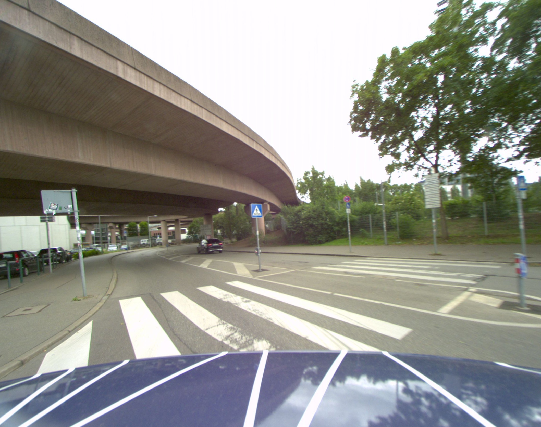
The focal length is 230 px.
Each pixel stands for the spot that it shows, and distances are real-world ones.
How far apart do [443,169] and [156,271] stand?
65.2ft

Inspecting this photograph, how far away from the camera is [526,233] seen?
13775mm

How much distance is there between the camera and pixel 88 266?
16.5m

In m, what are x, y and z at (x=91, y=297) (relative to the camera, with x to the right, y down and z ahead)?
(-5.42, 2.54, 6.74)

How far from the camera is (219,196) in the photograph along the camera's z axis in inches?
981

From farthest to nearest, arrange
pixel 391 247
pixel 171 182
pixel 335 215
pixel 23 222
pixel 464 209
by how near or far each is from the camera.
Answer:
pixel 23 222
pixel 335 215
pixel 464 209
pixel 391 247
pixel 171 182

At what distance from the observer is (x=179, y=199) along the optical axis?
32.1 meters

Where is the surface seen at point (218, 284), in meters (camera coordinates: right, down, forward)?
(-1.87, 2.56, 8.10)

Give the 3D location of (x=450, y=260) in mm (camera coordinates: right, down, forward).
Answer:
(8186, 2181, 10569)

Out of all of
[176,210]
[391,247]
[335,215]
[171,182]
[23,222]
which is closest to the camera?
[171,182]

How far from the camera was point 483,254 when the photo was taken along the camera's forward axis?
11.4m

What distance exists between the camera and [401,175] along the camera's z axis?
1803cm

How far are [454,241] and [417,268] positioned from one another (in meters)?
8.07

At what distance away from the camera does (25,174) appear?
10.8 m

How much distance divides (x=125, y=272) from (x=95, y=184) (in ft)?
19.2

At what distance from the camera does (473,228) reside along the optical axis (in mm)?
16518

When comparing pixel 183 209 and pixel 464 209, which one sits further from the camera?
pixel 183 209

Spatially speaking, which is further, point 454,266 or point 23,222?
point 23,222

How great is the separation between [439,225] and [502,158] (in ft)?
18.4

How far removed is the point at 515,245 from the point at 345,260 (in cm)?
868

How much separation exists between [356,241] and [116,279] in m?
18.5

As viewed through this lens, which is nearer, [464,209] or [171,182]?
[171,182]

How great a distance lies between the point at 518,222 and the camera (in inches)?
605
